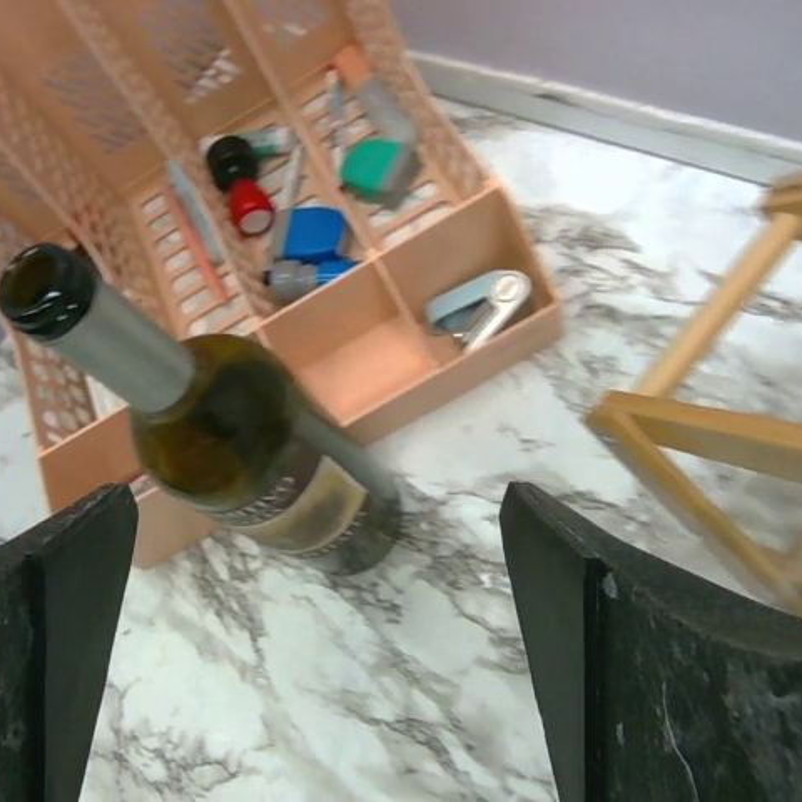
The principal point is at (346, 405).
Query: To reach the bottle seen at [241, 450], what x, y, z offset in cm should be added to the fingertip position? Axes are the camera's: x right, y down, z forward.
Result: (-3.5, -0.2, 12.9)
Query: Suppose the fingertips of the gripper sit at the origin. Along the camera axes, x right, y down, z forward, where is the marble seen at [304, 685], in cm?
Result: (-1.9, 14.8, 28.2)
